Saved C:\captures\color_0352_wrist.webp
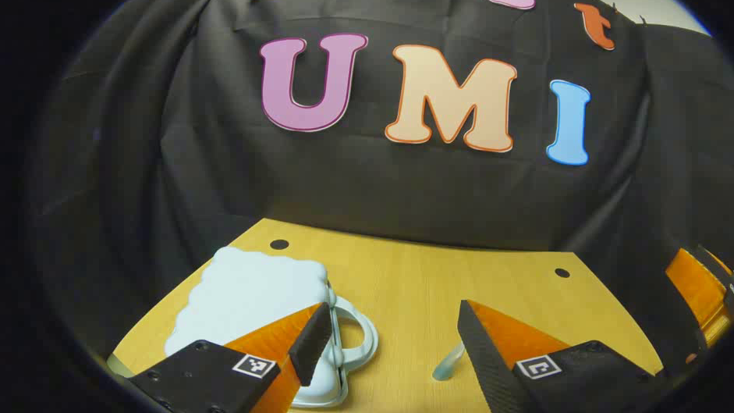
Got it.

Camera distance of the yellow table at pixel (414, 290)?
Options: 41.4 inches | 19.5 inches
19.5 inches

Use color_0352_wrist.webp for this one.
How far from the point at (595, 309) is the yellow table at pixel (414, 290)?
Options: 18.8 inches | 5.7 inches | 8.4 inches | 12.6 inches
18.8 inches

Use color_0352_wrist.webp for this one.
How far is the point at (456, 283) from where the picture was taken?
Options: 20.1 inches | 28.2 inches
20.1 inches

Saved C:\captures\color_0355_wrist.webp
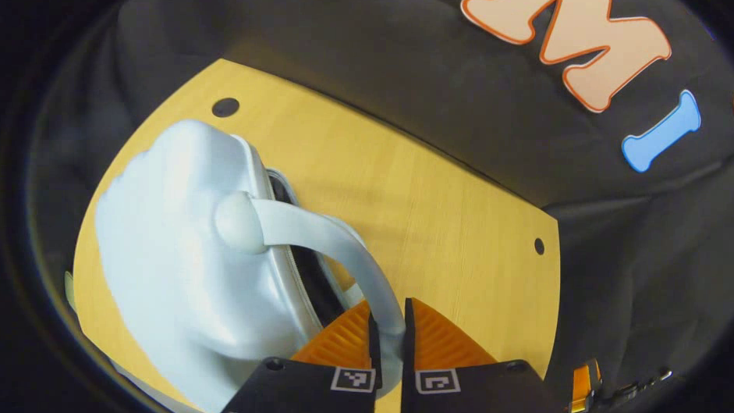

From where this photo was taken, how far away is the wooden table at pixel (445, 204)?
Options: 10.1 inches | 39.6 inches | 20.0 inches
20.0 inches

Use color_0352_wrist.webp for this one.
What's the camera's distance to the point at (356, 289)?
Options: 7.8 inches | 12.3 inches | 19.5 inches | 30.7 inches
19.5 inches

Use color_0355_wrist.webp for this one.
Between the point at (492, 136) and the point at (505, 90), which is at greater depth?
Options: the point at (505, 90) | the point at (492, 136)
the point at (492, 136)

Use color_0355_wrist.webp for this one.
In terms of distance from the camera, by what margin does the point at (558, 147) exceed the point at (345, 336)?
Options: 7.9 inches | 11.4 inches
11.4 inches

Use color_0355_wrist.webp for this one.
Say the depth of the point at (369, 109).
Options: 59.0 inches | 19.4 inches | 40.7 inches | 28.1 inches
19.4 inches

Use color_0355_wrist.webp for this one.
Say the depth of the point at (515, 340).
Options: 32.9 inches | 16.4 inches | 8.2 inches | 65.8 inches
16.4 inches

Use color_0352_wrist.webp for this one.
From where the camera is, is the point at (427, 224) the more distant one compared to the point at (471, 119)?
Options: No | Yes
Yes

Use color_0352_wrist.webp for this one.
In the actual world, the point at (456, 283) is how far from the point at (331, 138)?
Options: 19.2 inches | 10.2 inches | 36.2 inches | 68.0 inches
19.2 inches

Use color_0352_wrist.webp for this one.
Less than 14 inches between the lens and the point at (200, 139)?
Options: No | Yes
No

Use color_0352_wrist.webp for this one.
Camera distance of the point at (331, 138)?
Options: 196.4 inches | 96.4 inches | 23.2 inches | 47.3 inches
23.2 inches

